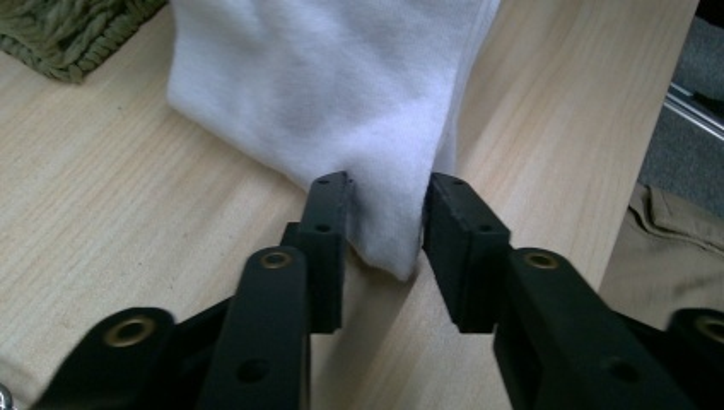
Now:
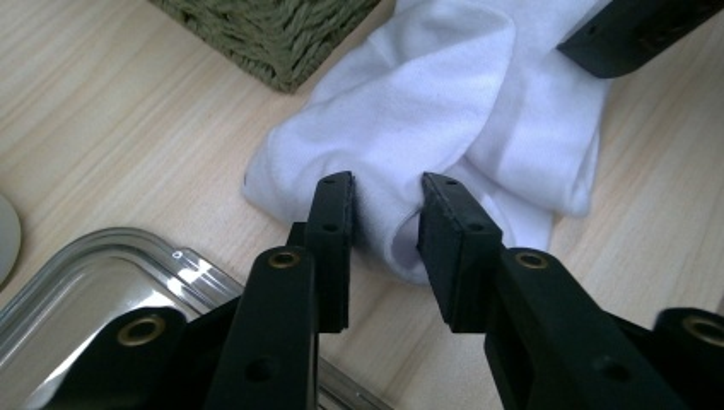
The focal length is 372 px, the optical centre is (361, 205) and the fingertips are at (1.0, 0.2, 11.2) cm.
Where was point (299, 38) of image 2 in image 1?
[57, 4]
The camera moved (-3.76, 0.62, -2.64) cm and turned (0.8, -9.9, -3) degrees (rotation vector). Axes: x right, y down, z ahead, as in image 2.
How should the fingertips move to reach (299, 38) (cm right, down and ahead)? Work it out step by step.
In image 1: (57, 4)
Lens distortion: small
Corrected for the turn = (57, 4) rotated by (-0.8, 9.9, 3) degrees = (162, 20)
Parallax in x = 162 - 299 = -137 px
Pixels from centre = 162 - 361 = -199 px
Depth = (focal length * move right - pixels from centre * move ahead) / parallax = (372 * (-3.76) - (-199) * (-2.64)) / (-137) = (-1398.72 - 525.36) / (-137) = -1924.08 / (-137) = 14.0 cm
Right of the camera = (x - centre x) * depth / focal length = (299 - 361) * 14.0 / 372 = -2.3 cm
Down from the camera = (y - centre y) * depth / focal length = (38 - 205) * 14.0 / 372 = -6.3 cm
From the fingertips = (right, down, depth) - fingertips = (-2.3, -6.3, 14.0) - (1.0, 0.2, 11.2) = (-3.3, -6.5, 2.8) cm
Would the fingertips close on that exact spot? no
